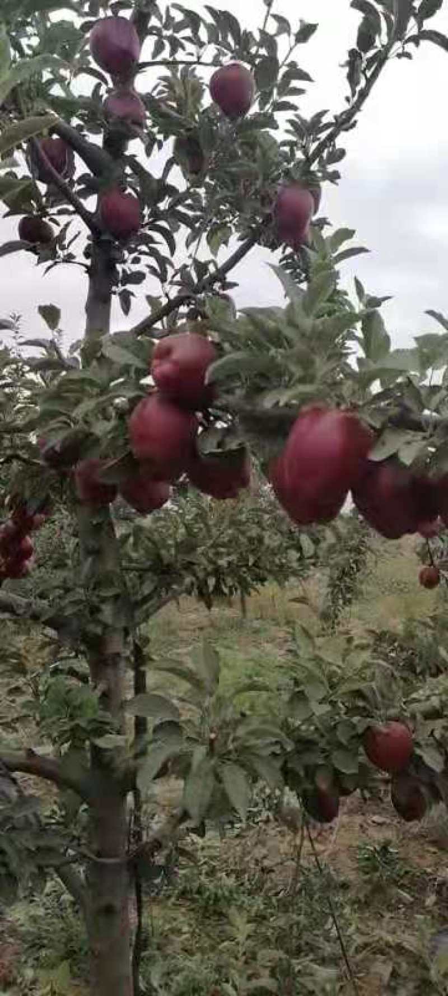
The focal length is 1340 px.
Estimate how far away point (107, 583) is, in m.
1.72
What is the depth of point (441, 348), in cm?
105.8
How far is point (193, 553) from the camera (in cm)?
179.9
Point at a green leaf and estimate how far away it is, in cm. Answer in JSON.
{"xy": [199, 789], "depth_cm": 135.5}
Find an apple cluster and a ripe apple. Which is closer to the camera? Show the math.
Apple cluster: pixel (168, 435), depth ≈ 113.3 cm
Ripe apple: pixel (320, 463), depth ≈ 101.4 cm
Depths: 101.4 < 113.3
Closer to the camera: ripe apple
